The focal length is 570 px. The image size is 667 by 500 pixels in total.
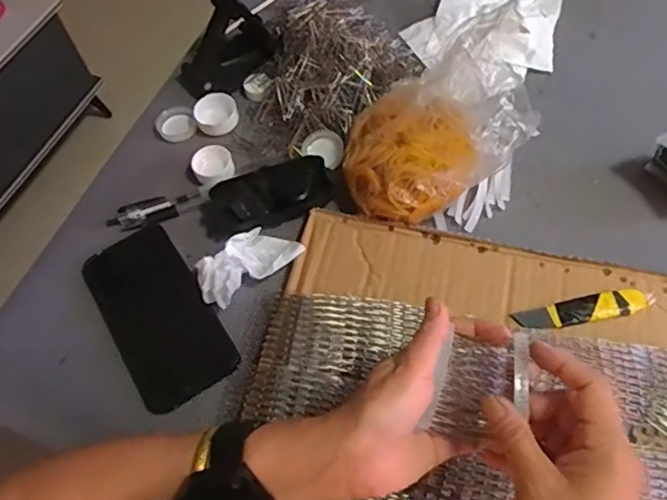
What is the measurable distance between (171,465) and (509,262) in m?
0.31

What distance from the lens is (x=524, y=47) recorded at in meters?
0.62

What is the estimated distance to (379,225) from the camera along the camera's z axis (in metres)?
0.51

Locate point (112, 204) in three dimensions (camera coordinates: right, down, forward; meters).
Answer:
(-0.214, -0.044, 0.551)

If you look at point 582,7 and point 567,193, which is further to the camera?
point 582,7

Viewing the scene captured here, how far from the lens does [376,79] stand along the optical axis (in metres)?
0.57

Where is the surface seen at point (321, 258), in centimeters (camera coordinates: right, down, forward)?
(-1.1, 0.7, 49.4)

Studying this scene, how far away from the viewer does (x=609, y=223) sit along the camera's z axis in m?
0.52

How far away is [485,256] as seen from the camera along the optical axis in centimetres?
48.8

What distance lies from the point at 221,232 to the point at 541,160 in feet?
1.04

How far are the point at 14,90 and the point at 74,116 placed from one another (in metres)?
0.22

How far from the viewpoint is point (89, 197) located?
55.7 centimetres

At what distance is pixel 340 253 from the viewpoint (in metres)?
0.49

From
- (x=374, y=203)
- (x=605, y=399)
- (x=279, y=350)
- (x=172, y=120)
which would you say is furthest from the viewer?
(x=172, y=120)

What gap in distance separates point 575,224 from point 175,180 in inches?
15.16

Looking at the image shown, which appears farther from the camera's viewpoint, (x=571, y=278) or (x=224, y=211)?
(x=224, y=211)

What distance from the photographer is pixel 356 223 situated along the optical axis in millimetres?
507

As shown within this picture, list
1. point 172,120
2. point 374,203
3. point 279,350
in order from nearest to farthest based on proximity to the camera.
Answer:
point 279,350 < point 374,203 < point 172,120

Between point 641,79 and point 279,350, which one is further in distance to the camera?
point 641,79

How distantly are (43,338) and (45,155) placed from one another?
1.09 meters

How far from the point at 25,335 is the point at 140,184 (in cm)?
17.4

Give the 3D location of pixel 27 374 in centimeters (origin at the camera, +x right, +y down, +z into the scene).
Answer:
(-26.2, 10.7, 48.8)

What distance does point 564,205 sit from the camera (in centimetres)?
52.8
